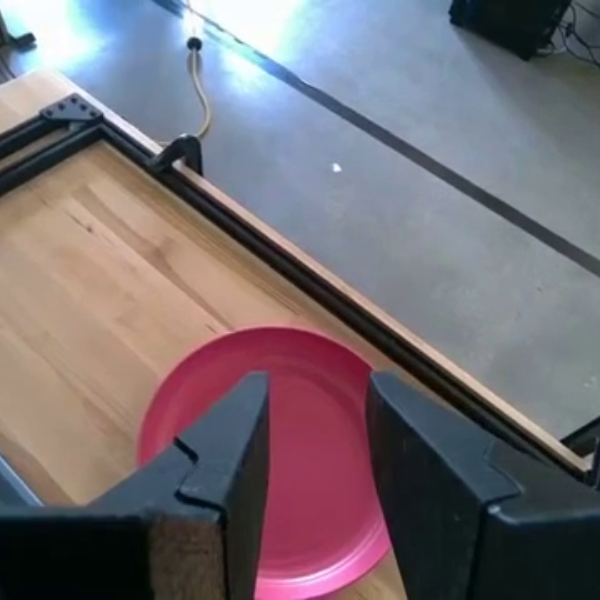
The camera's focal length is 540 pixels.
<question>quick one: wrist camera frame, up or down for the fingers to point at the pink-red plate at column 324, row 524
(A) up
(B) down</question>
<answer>B</answer>
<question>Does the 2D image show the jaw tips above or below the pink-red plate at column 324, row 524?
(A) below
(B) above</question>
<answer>B</answer>
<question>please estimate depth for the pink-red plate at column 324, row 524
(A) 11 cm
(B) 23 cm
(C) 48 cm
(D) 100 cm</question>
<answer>C</answer>
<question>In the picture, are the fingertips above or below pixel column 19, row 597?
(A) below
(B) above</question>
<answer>B</answer>
